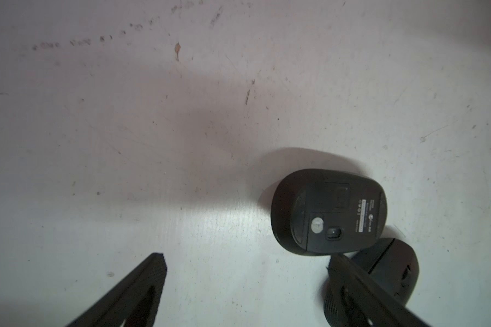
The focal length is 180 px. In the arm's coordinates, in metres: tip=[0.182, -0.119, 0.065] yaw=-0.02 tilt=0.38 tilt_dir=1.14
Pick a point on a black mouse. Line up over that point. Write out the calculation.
Black mouse: at (329, 206)
Where the gripper would land: (235, 217)
Error right in the picture ~ 0.064 m
Error up in the picture ~ 0.016 m
Picture right, in the arm's axes = (cos(yaw), sin(yaw)) = (cos(-0.02), sin(-0.02)) = (1.000, -0.020)
Picture up, in the arm's axes = (-sin(yaw), cos(yaw)) = (0.020, 1.000)
Move = error right * picture right + error up * picture up = 0.064 * (1.000, -0.020) + 0.016 * (0.020, 1.000) = (0.064, 0.015) m
Goal = tip + move = (0.182, -0.119) + (0.064, 0.015) = (0.246, -0.104) m
Length of the move = sqrt(0.064**2 + 0.015**2) = 0.066 m
Lined up to begin with (within 0.02 m)? 0.066 >= 0.02, so no
